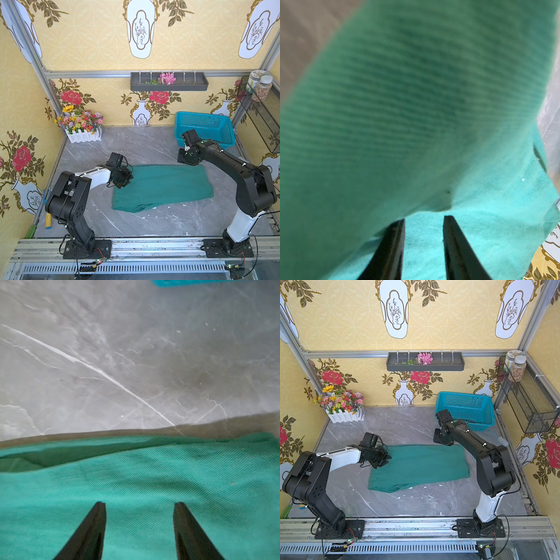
Prompt: Robot, how far are your fingertips from the flat fabric at <150, 474> (centimetres)?
Response: The gap between the jaw tips and the flat fabric at <150, 474> is about 8.2 cm.

